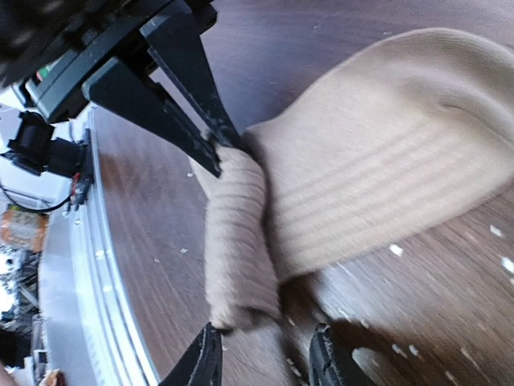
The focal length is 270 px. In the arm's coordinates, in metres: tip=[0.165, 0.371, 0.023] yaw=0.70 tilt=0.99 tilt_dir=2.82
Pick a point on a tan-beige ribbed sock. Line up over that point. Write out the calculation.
Tan-beige ribbed sock: at (397, 142)
Spot straight below the gripper: (288, 332)
Gap right in the image ≈ 0.056 m
Gap up in the image ≈ 0.068 m
Image right, in the arm's axes = (cos(yaw), sin(yaw)) = (cos(0.70), sin(0.70)) = (0.765, 0.644)
Image up, in the arm's axes = (-sin(yaw), cos(yaw)) = (-0.644, 0.765)
Move = gap right × image right + gap up × image up = 0.056 × (0.765, 0.644) + 0.068 × (-0.644, 0.765) = (-0.001, 0.088) m
Goal = tip + move = (0.165, 0.371) + (-0.001, 0.088) = (0.164, 0.459) m
Length of the move = √((-0.001)² + 0.088²) = 0.088 m
Lined up already (within 0.02 m)? 0.088 ≥ 0.02, so no
